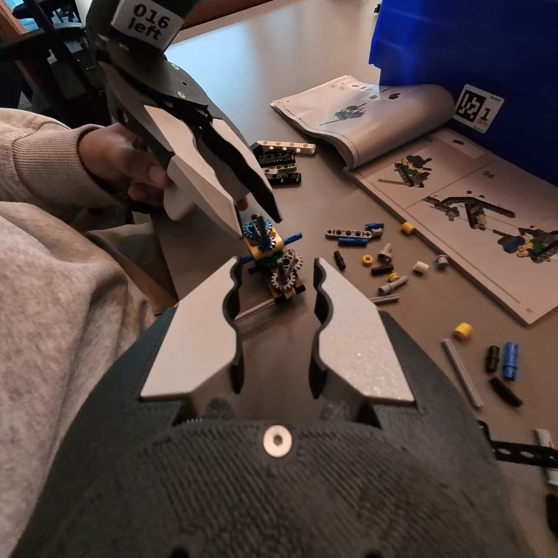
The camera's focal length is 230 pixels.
<question>Determine the additional camera distance of the surface at column 474, row 222 over the surface at column 451, row 400. Round it.</question>
<answer>It's 13 centimetres farther away.</answer>
<question>Give me the depth of the surface at column 30, row 511. Round it.</question>
<answer>9 centimetres, roughly.</answer>
<question>does the surface at column 446, row 48 exceed 40 centimetres in distance from the camera
Reply YES or NO.</question>
<answer>NO.</answer>
<question>Check whether the surface at column 348, row 268 lies at a greater depth than the surface at column 197, row 190. Reply YES or NO.</question>
<answer>YES.</answer>
